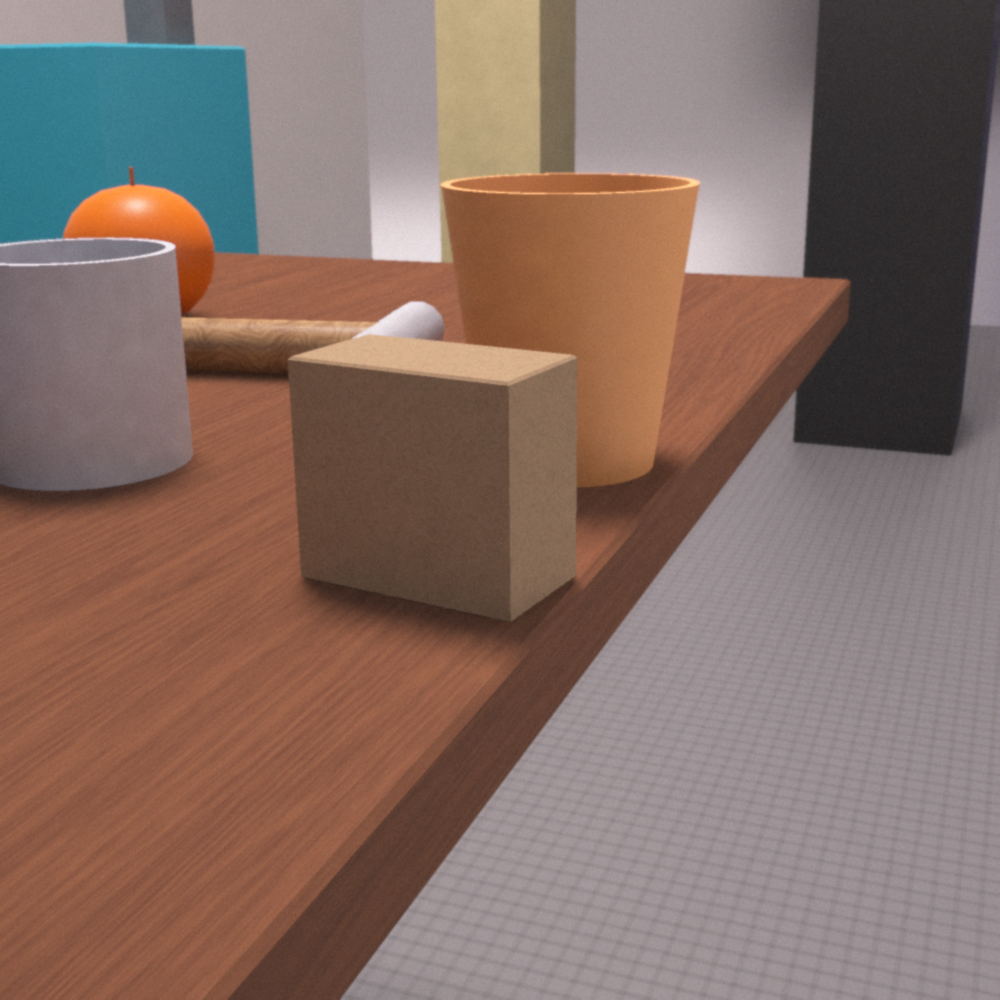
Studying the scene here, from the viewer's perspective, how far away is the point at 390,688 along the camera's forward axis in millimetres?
301

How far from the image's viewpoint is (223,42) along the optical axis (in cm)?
506.5

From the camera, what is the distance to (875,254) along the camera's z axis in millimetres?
2990

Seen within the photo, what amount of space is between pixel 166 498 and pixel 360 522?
0.115m

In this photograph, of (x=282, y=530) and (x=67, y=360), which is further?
(x=67, y=360)

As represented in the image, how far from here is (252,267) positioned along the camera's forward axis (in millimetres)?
965

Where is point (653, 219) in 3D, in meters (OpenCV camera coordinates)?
(0.048, -0.088, 0.414)

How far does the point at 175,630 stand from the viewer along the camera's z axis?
0.334 metres

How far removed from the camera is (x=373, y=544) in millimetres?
351

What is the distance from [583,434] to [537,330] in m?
0.039

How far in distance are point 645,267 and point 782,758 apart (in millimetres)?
1410

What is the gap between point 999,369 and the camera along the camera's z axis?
393.5 centimetres

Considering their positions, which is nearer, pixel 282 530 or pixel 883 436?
pixel 282 530

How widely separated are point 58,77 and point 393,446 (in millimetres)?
1441

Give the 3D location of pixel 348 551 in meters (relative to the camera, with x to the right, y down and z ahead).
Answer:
(-0.041, 0.014, 0.356)

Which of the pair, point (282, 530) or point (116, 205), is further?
point (116, 205)

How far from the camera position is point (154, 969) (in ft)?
0.681

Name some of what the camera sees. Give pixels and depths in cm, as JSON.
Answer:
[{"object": "box", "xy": [436, 471], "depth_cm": 33.4}]
